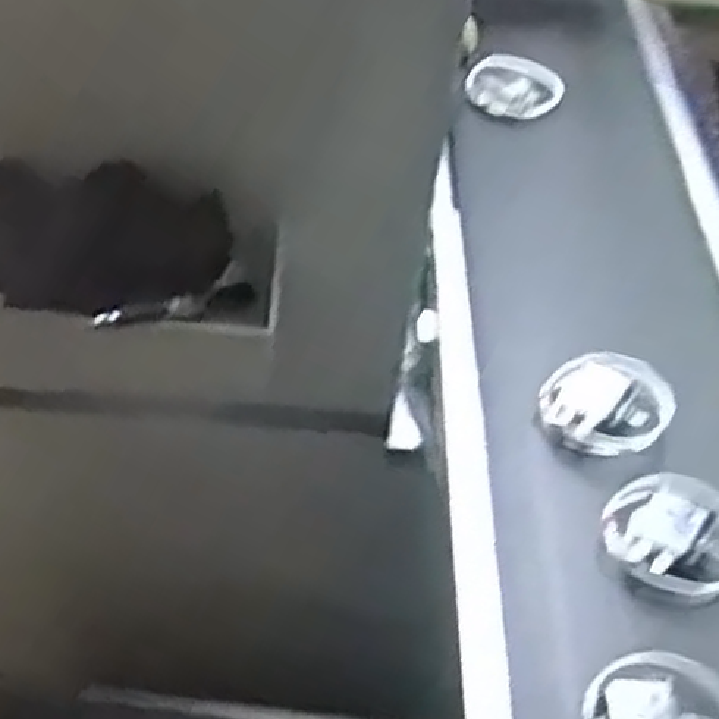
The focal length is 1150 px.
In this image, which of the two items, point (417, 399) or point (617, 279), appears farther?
point (617, 279)

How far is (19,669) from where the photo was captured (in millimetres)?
953

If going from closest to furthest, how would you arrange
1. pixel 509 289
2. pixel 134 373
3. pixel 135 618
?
pixel 134 373 → pixel 135 618 → pixel 509 289

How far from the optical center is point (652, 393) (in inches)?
30.74

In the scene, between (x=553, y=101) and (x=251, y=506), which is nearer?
(x=251, y=506)

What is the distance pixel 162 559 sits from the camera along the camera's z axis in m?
0.903

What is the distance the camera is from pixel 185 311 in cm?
65.9

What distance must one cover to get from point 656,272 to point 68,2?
64.5cm

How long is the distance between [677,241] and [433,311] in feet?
0.894

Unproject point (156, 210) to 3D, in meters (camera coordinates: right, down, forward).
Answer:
(-0.121, -0.089, 0.682)

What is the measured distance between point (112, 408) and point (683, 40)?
3.479ft

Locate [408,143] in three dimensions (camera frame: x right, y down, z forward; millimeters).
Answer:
(49, -220, 1185)

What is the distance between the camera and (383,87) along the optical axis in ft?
3.731

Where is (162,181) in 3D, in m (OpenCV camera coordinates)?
(-0.118, -0.106, 0.684)

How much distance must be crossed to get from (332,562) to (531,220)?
1.430 ft

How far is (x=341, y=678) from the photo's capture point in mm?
904

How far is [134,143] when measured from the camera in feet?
2.186

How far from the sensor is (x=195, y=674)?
0.935m

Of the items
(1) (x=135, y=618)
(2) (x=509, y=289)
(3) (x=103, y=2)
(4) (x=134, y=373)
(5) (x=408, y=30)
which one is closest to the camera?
(3) (x=103, y=2)

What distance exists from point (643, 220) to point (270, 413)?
412 millimetres

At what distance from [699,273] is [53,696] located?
66.5 cm

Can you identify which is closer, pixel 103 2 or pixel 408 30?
pixel 103 2

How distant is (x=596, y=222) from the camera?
110.3cm
